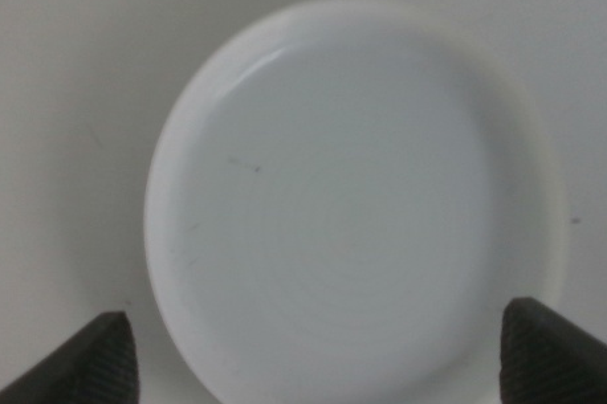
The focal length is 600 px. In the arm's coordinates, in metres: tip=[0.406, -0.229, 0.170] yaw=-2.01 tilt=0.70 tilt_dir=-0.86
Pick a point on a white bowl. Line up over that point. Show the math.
White bowl: pixel (357, 217)
Spot straight below the gripper: (219, 352)
Offset right in the image ~ 0.060 m
Offset up in the image ~ 0.055 m
Image right, in the arm's axes = (cos(yaw), sin(yaw)) = (cos(-2.01), sin(-2.01)) = (-0.425, -0.905)
Image up, in the arm's axes = (-sin(yaw), cos(yaw)) = (0.905, -0.425)
Move = offset right * image right + offset up * image up = 0.060 * (-0.425, -0.905) + 0.055 * (0.905, -0.425) = (0.024, -0.078) m
Goal = tip + move = (0.406, -0.229) + (0.024, -0.078) = (0.430, -0.307) m
Length of the move = sqrt(0.024**2 + (-0.078)**2) = 0.082 m
Lined up to begin with (within 0.02 m)? 0.082 >= 0.02, so no
